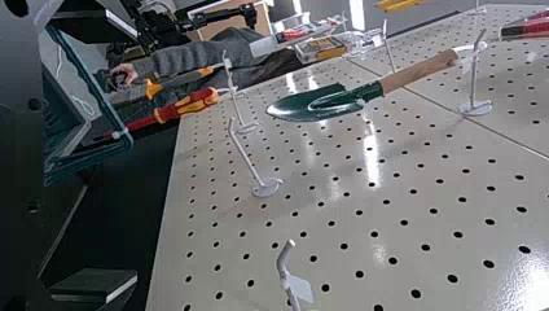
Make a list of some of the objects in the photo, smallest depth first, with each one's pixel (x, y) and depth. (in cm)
1. white metal hook: [294, 287], 14.3 cm
2. white pegboard: [404, 201], 26.8 cm
3. green garden trowel: [330, 101], 29.3 cm
4. red tool: [532, 26], 32.6 cm
5. white metal hook: [266, 187], 33.5 cm
6. white metal hook: [474, 108], 35.1 cm
7. white pegboard: [513, 75], 39.2 cm
8. clear plastic box: [328, 47], 42.8 cm
9. red tool: [196, 101], 42.8 cm
10. white metal hook: [245, 128], 48.6 cm

